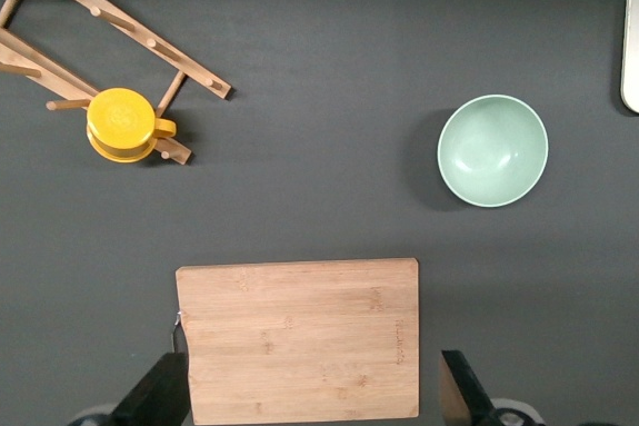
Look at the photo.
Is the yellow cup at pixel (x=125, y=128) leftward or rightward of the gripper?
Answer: Looks like left.
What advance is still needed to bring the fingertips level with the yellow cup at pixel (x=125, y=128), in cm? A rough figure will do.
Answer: 31 centimeters more.
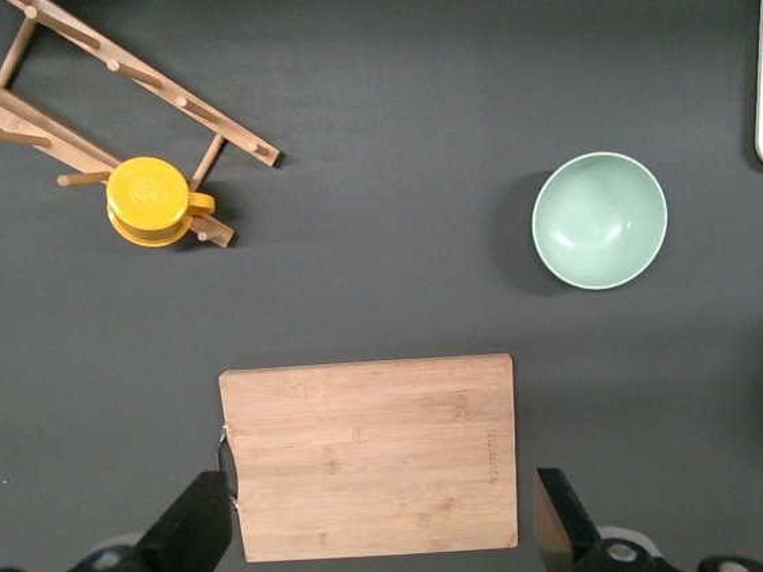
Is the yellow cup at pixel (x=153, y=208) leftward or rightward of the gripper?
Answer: Looks like left.
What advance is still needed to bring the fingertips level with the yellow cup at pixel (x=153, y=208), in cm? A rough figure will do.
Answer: 31 centimeters more.
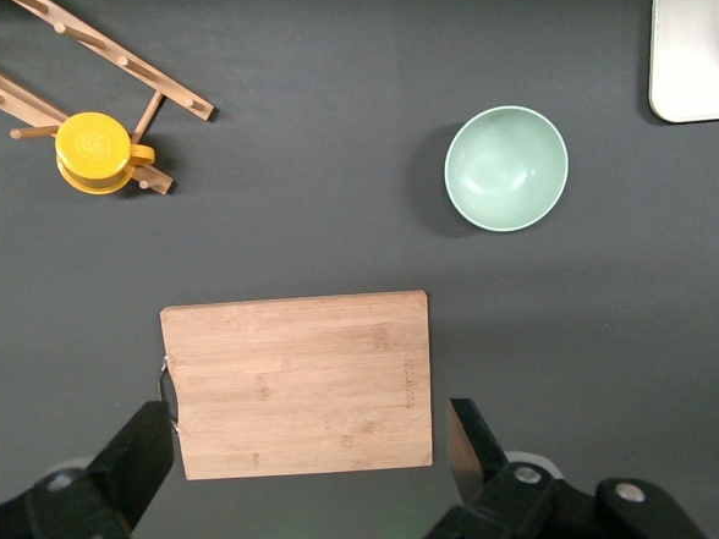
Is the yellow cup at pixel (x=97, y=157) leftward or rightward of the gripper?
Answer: Looks like left.
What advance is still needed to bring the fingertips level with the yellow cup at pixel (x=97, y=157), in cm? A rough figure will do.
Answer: 31 centimeters more.
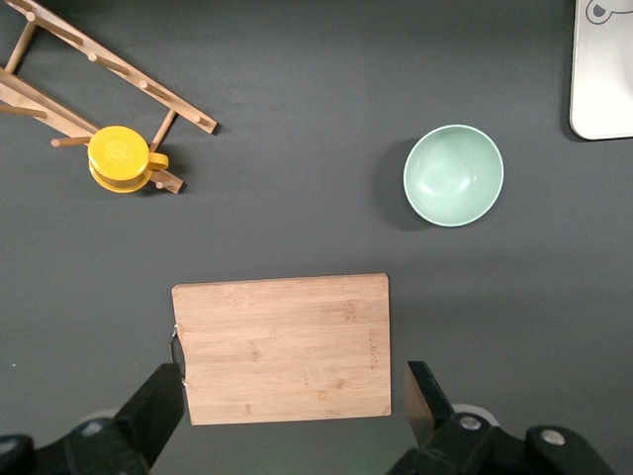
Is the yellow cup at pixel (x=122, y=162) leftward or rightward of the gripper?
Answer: Looks like left.
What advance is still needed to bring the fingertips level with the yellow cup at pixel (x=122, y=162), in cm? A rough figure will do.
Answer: 31 centimeters more.
